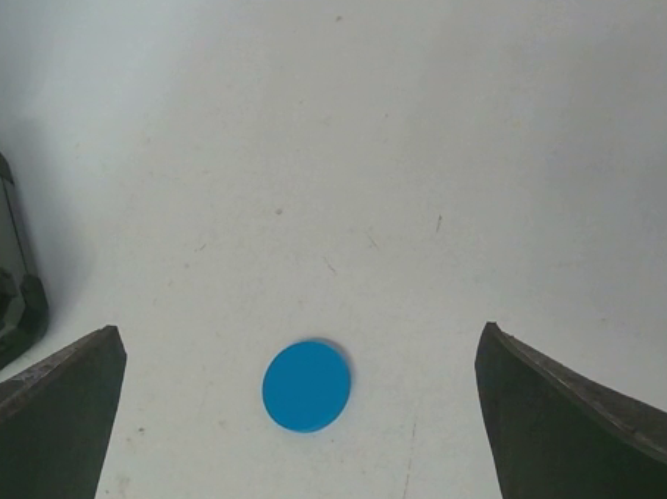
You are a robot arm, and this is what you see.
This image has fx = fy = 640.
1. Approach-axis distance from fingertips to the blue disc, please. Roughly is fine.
about 0.09 m
